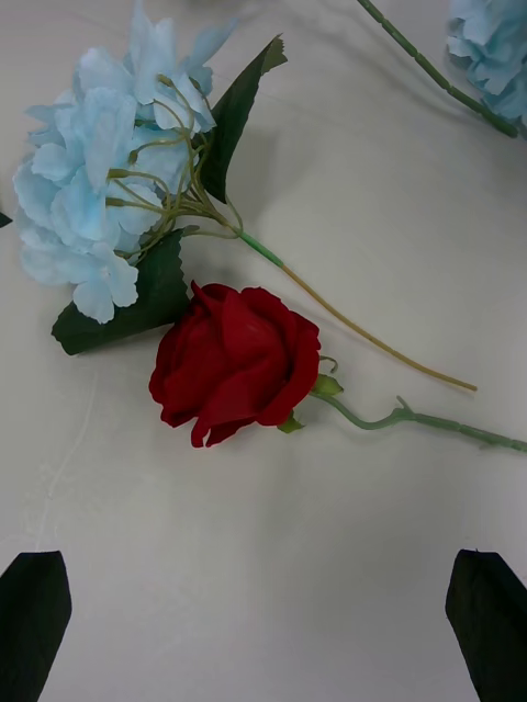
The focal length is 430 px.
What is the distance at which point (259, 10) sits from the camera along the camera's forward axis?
322mm

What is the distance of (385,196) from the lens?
0.296m

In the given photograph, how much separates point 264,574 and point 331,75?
33.9 cm

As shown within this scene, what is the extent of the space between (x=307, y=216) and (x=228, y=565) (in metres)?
0.216

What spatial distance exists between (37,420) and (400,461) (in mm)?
205

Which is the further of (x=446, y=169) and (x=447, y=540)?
(x=446, y=169)

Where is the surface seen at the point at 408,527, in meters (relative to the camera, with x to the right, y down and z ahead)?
(0.084, 0.100, 0.244)

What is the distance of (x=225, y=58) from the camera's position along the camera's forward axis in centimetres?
30.7

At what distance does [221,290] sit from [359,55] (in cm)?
24.2

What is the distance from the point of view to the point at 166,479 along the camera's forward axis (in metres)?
0.233

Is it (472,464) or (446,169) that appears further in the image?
(446,169)

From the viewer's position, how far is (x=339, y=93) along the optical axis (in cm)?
31.2

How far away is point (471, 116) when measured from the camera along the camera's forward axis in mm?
324

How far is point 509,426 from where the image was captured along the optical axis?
267 mm

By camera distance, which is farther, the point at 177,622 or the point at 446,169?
the point at 446,169

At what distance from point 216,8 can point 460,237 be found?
24.7cm

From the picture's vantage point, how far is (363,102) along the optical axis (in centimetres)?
31.3

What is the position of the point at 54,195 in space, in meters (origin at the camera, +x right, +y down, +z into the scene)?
(-0.093, -0.070, 0.192)

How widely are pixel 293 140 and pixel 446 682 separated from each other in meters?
0.339

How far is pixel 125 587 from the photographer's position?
0.218 metres

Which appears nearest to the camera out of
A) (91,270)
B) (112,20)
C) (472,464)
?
(91,270)

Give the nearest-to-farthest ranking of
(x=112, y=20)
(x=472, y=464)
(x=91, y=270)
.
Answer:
(x=91, y=270) → (x=472, y=464) → (x=112, y=20)

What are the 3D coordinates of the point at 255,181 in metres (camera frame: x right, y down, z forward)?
(-0.004, -0.113, 0.285)
